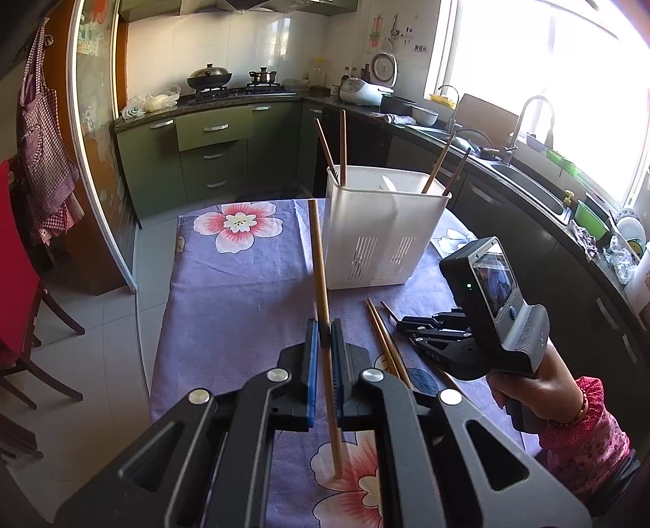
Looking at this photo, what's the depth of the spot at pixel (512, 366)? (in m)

0.138 meters

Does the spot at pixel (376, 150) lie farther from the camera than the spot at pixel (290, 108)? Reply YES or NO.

NO

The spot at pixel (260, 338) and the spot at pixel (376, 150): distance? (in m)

1.083 meters

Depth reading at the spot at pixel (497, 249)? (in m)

0.197 meters

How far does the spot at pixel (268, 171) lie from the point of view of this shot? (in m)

1.752 meters

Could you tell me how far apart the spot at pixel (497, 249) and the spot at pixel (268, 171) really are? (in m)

1.797 meters

